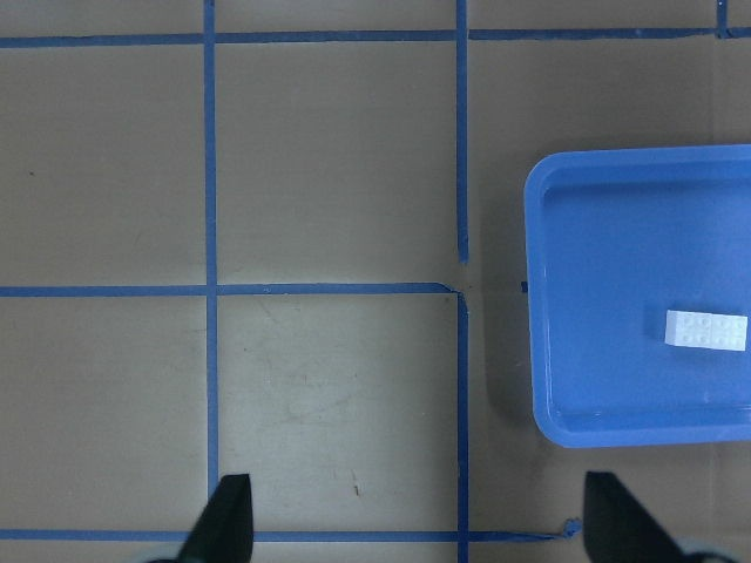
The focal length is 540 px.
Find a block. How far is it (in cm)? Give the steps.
Location: (704, 329)
Edge pixels: (704, 349), (707, 312)
Size in pixels = √((707 − 704)² + (349 − 312)²) = 37 px
Real size ≈ 3.4 cm
Distance from the camera = focal length × real size ÷ size in pixels = 540 × 3.4 ÷ 37 = 49.6 cm
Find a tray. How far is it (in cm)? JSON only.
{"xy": [535, 351], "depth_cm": 48.7}
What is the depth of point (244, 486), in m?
0.14
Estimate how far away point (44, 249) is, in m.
0.53
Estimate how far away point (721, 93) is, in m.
0.51
